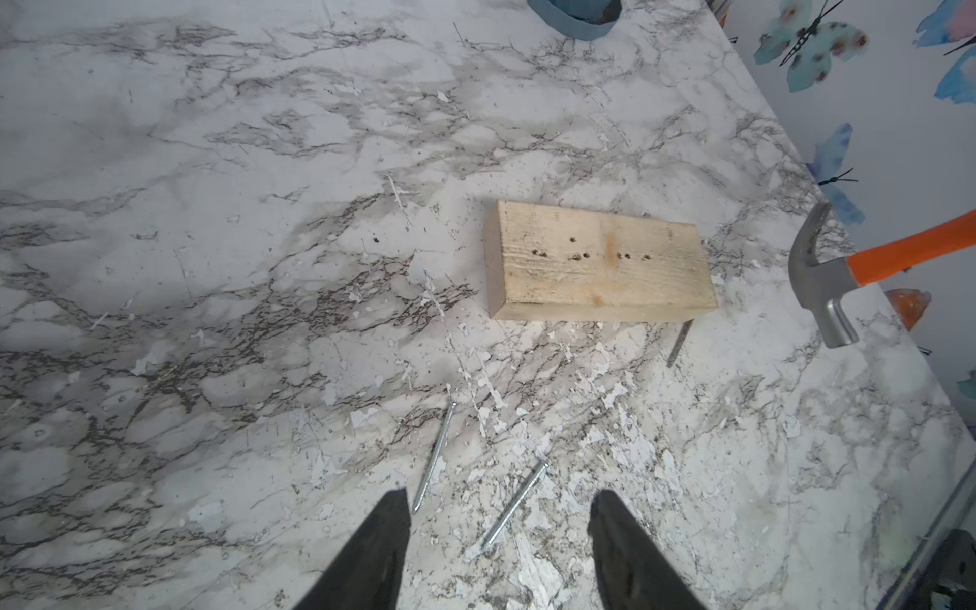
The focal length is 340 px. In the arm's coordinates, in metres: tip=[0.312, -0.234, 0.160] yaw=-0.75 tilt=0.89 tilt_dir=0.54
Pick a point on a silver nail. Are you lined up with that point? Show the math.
Silver nail: at (544, 464)
Where the gripper would land if lowered straight down: (421, 476)
Gap right in the picture ≈ 0.088 m
Gap up in the picture ≈ 0.005 m
Picture right, in the arm's axes = (cos(yaw), sin(yaw)) = (cos(-0.75), sin(-0.75)) = (0.732, -0.682)
Picture up, in the arm's axes = (-sin(yaw), cos(yaw)) = (0.682, 0.732)
Move = gap right · picture right + gap up · picture up = 0.088 · (0.732, -0.682) + 0.005 · (0.682, 0.732) = (0.068, -0.056) m
Goal = tip + move = (0.312, -0.234) + (0.068, -0.056) = (0.380, -0.290) m
Distance to move = √(0.068² + (-0.056)²) = 0.088 m
Lined up (within 0.02 m)? 0.088 ≥ 0.02, so no
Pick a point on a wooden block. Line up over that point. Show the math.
Wooden block: at (574, 263)
Where the gripper would land if lowered straight down: (421, 476)
Gap right in the picture ≈ 0.101 m
Gap up in the picture ≈ 0.139 m
Picture right, in the arm's axes = (cos(yaw), sin(yaw)) = (cos(-0.75), sin(-0.75)) = (0.732, -0.682)
Picture up, in the arm's axes = (-sin(yaw), cos(yaw)) = (0.682, 0.732)
Move = gap right · picture right + gap up · picture up = 0.101 · (0.732, -0.682) + 0.139 · (0.682, 0.732) = (0.169, 0.033) m
Goal = tip + move = (0.312, -0.234) + (0.169, 0.033) = (0.481, -0.201) m
Distance to move = √(0.169² + 0.033²) = 0.172 m
Lined up to begin with (within 0.02 m)? 0.172 ≥ 0.02, so no
